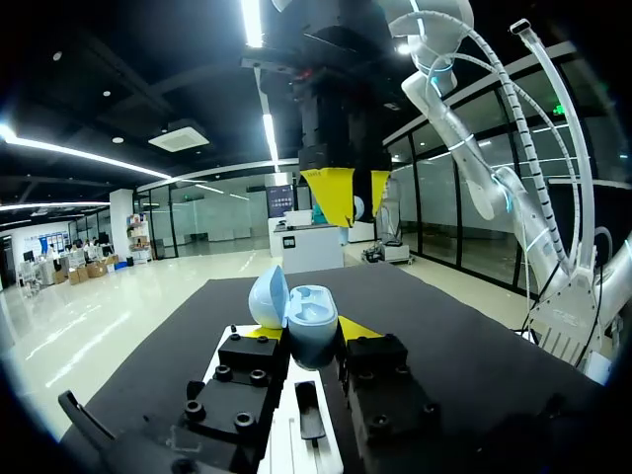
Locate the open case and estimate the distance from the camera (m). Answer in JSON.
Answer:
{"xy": [313, 320], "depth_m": 0.095}

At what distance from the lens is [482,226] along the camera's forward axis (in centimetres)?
203.7

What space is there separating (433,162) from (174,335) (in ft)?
11.752

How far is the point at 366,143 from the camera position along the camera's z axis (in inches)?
5.00

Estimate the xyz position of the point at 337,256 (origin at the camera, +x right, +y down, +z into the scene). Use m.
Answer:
(0.238, 0.205, 2.685)

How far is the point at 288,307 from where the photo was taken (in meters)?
0.106

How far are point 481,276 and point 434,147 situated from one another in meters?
2.075

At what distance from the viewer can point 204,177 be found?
4.647 meters

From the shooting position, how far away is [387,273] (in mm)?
661

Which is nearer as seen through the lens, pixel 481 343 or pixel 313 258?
pixel 481 343

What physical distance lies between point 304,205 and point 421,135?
9.367 ft

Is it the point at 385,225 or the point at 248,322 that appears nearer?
the point at 248,322

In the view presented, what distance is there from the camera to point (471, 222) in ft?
7.281

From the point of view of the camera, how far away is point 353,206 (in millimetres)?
124

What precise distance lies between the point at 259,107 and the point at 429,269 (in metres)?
3.497

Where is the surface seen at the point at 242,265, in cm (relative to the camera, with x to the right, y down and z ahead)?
(-138.8, 45.0, 359.2)

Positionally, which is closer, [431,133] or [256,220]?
[431,133]

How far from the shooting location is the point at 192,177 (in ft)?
14.760
